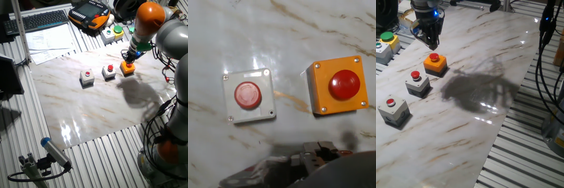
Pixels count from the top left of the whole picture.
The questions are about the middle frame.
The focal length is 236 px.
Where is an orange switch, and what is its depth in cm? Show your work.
Location: (339, 85)
Edge pixels: (333, 59), (341, 111)
Size in pixels = √((341 − 333)² + (111 − 59)²) = 53 px
Actual size ≈ 7.6 cm
Distance from the camera = focal length × actual size / size in pixels = 236 × 7.6 / 53 = 33.8 cm
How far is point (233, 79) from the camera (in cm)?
33.3
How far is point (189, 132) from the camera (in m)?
0.393
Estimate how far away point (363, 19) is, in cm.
41.8
